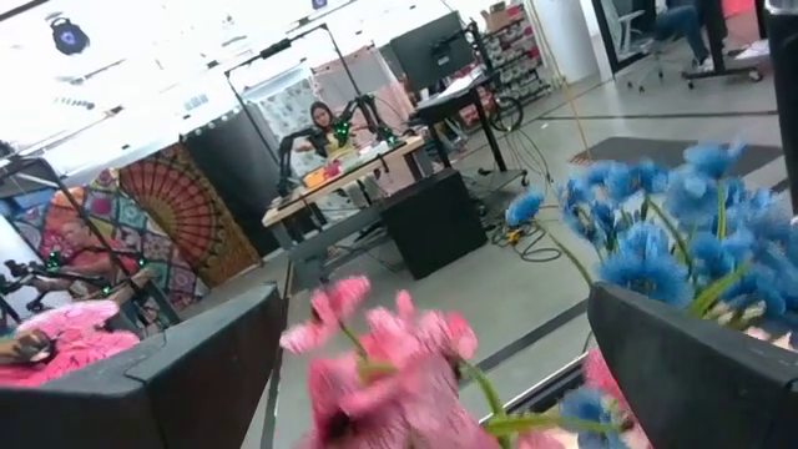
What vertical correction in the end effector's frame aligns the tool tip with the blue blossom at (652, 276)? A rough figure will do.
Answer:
21mm down
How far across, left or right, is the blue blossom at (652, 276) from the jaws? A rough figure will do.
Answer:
95mm right
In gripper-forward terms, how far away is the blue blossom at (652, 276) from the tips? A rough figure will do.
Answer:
56mm
